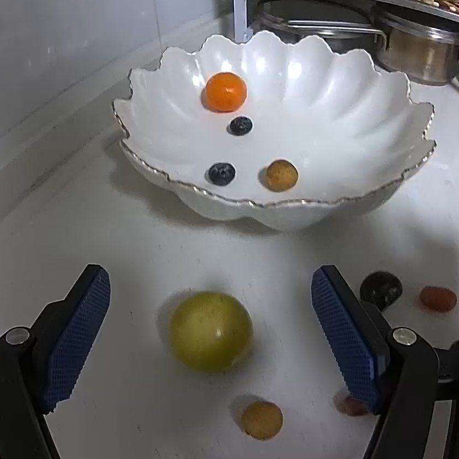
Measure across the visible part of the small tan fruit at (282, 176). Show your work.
True size ≈ 2.7 cm
Edges: (265, 171), (297, 181)
Size in pixels = sqrt((297 - 265)^2 + (181 - 171)^2) = 34 px
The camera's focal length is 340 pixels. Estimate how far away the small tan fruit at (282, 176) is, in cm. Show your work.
Depth = focal length * true size / size in pixels = 340 * 2.7 / 34 = 27.0 cm
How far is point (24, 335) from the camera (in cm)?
6.9
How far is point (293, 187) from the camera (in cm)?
27.1
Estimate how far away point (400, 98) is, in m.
0.28
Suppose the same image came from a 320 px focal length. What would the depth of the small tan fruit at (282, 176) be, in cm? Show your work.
Depth = focal length * true size / size in pixels = 320 * 2.7 / 34 = 25.4 cm
